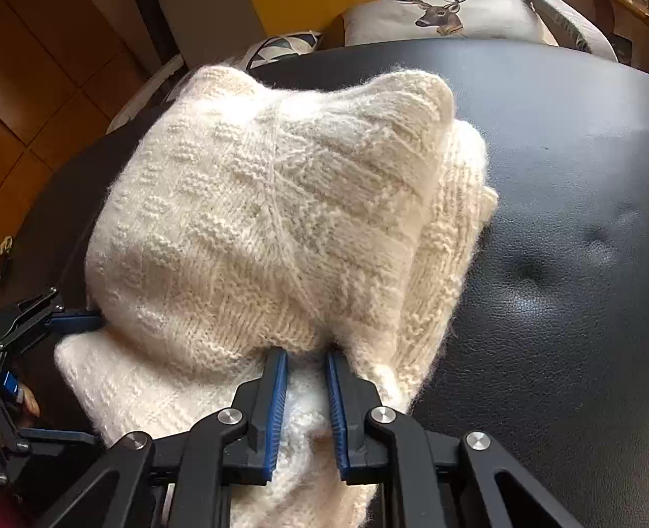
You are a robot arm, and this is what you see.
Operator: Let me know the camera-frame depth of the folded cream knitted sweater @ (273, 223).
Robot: 4.4in, roughly.
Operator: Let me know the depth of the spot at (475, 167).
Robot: 4.9in, roughly.
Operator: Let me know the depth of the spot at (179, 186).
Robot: 5.1in, roughly.
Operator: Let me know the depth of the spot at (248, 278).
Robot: 4.4in, roughly.
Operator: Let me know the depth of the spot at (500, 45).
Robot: 9.7in, roughly.
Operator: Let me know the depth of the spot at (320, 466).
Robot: 3.4in, roughly.
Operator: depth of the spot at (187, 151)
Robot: The camera is 5.5in from the spot at (187, 151).
